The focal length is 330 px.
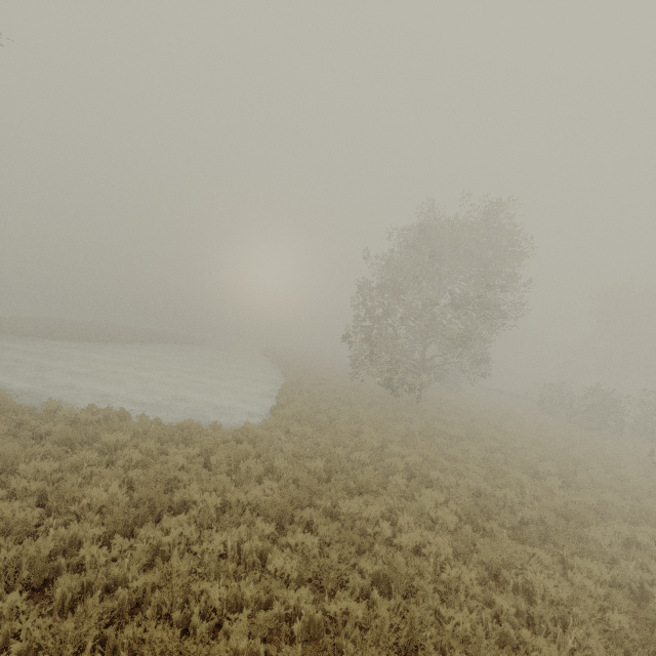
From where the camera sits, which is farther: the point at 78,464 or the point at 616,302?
the point at 616,302

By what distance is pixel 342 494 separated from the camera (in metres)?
8.52

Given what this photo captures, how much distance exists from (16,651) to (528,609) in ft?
24.1

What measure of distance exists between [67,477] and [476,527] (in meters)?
9.59

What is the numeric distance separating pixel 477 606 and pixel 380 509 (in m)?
2.37

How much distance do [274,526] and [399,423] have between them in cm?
1028

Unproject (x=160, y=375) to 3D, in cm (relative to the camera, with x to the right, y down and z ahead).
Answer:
(-1154, 328, 2258)

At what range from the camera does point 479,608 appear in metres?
5.38

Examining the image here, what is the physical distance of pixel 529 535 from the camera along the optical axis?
7934 mm

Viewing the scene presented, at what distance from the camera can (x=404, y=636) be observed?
4.73 meters

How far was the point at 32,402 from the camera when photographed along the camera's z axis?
12.7 meters

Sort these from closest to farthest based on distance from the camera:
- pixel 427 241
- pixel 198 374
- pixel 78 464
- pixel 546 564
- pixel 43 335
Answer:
pixel 546 564 → pixel 78 464 → pixel 427 241 → pixel 198 374 → pixel 43 335

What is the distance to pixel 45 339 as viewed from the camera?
29.2 m

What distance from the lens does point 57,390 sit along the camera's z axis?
14984 millimetres

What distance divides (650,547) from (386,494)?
6.55 meters

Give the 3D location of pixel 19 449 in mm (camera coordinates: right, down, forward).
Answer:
(-7586, 2991, 8078)

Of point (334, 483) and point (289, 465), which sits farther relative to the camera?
point (289, 465)

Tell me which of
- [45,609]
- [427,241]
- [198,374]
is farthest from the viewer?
[198,374]

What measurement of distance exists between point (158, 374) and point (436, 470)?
65.0 ft

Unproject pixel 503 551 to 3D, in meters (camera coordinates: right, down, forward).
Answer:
(3.59, 4.58, 6.71)

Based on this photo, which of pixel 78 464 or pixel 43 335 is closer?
pixel 78 464

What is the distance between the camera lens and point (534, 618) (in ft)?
18.1
